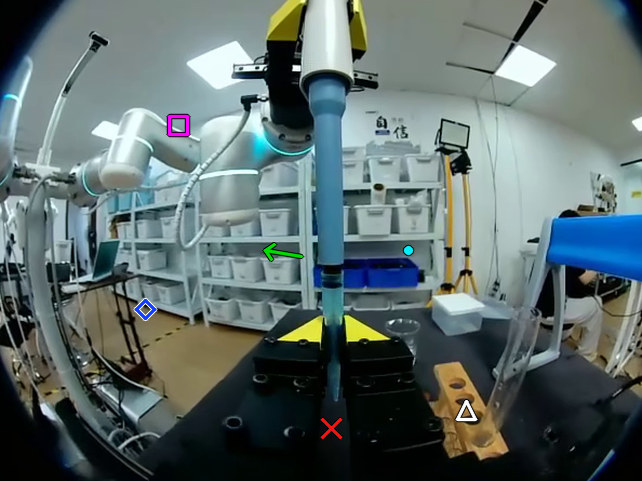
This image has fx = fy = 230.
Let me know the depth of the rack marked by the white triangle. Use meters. 0.13 m.
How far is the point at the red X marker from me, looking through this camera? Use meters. 0.22 m.
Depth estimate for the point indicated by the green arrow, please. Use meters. 2.43 m.
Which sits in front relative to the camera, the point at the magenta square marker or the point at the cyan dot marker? The point at the cyan dot marker.
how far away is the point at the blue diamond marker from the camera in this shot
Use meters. 2.37 m.
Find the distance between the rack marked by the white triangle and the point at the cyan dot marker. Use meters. 2.24 m.
